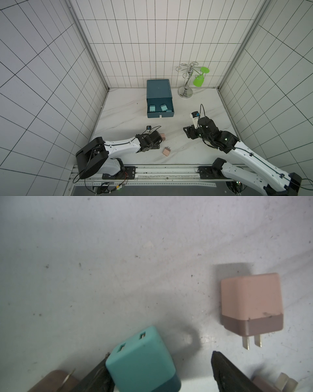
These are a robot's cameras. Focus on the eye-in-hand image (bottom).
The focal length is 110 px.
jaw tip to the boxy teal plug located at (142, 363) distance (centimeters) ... 2.9
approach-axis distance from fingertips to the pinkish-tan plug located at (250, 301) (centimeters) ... 1.0
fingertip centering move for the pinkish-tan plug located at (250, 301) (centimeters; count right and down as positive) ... [6.8, -4.6]
